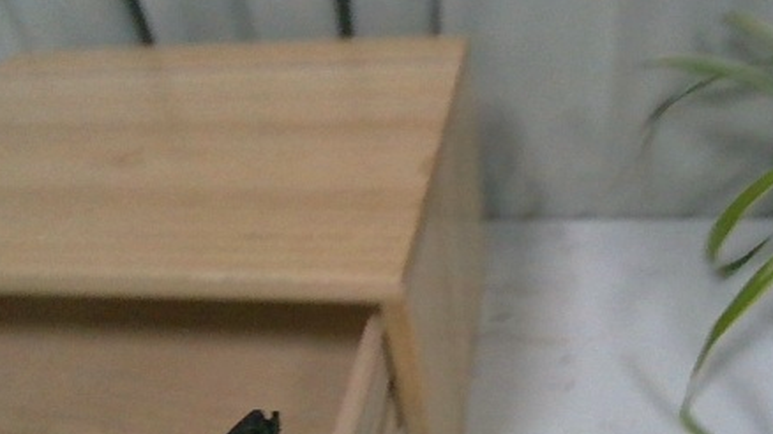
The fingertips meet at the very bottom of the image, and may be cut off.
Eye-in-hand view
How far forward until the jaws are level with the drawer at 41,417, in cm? About 18.7 cm.
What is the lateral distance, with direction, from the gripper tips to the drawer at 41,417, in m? My estimate is 0.211 m left.
